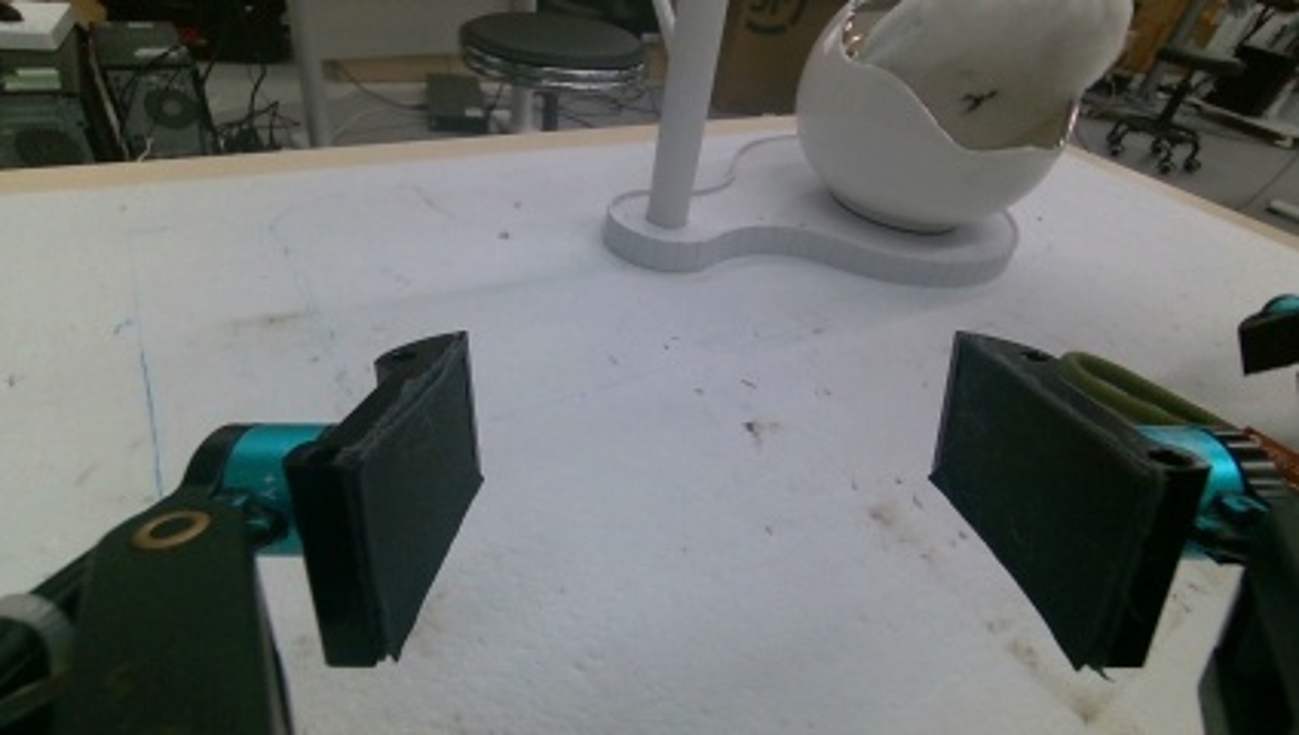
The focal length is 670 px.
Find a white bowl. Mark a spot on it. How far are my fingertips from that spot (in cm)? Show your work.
Where the fingertips would meet: pixel (706, 411), depth ≈ 11.4 cm
White bowl: pixel (923, 185), depth ≈ 31.7 cm
Forward = object depth − fingertip depth = 31.7 − 11.4 = 20.3 cm
Right of the fingertips ≈ 12.1 cm
Down from the fingertips ≈ -9.5 cm
Straight-line distance = √(forward² + right² + down²) = √(20.3² + 12.1² + (-9.5)²) = 25.5 cm
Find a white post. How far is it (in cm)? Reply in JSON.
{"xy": [690, 53], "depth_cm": 27.6}
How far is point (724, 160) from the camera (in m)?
0.403
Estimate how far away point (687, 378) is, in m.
0.252
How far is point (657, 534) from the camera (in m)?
0.194
